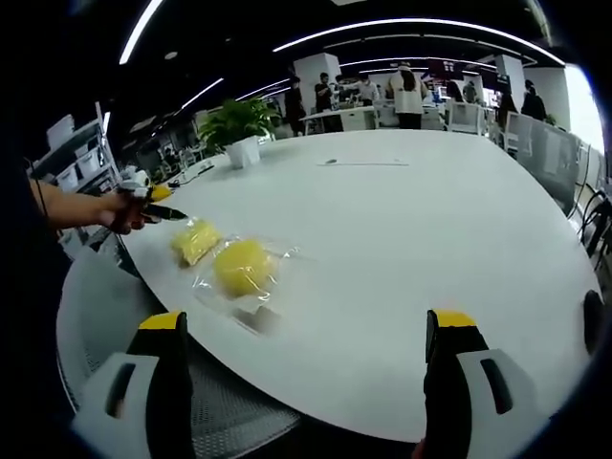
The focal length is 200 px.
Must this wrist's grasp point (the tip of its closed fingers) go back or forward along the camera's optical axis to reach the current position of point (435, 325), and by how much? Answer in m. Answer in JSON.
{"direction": "back", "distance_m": 0.052}

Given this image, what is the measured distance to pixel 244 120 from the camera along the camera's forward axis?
0.741 metres

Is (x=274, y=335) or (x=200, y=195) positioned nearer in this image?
(x=274, y=335)

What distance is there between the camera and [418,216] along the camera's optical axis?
30.3 cm

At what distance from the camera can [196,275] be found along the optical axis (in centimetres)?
30.8

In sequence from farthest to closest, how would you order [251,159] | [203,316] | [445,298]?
[251,159] > [203,316] > [445,298]

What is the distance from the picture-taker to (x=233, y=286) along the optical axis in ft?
0.792

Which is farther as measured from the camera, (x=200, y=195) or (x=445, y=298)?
(x=200, y=195)

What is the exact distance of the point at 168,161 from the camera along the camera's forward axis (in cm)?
495.8

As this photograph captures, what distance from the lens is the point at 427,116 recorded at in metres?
2.150

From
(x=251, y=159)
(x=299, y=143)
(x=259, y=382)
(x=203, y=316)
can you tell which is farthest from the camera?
(x=299, y=143)

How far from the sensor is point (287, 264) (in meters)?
0.287

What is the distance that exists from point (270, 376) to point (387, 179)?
445 mm

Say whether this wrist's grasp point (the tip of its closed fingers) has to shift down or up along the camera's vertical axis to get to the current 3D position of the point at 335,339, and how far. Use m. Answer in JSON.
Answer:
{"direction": "down", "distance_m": 0.059}

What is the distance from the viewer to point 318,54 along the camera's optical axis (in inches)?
159.66

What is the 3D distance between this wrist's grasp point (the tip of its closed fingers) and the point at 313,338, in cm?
8.4

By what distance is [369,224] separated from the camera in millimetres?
320

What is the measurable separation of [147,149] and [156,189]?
252.69 inches

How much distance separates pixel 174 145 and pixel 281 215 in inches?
260.97

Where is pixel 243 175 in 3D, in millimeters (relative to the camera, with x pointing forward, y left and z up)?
(755, 254, 198)

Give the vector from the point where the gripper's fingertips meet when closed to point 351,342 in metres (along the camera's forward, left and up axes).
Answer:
(0.042, -0.032, -0.060)

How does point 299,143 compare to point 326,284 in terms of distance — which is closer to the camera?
point 326,284

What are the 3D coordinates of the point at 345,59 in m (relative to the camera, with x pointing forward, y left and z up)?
(4.697, -1.212, 5.247)

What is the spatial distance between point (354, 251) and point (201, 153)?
647.5 cm

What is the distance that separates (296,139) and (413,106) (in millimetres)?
1867

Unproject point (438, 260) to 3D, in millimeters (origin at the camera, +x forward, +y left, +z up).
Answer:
(219, -170, -46)

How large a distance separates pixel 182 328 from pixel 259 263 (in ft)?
0.546
